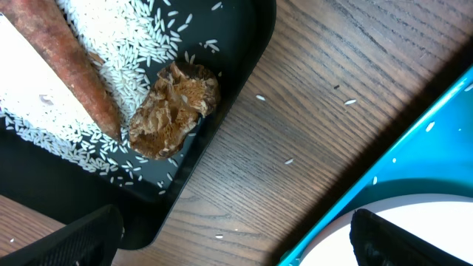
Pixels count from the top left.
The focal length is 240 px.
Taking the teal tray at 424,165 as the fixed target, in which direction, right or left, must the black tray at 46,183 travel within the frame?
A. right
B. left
A
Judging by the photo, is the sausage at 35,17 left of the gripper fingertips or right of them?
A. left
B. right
A
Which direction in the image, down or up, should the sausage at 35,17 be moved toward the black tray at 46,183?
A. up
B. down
B
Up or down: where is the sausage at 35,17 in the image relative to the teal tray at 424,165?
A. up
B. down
A
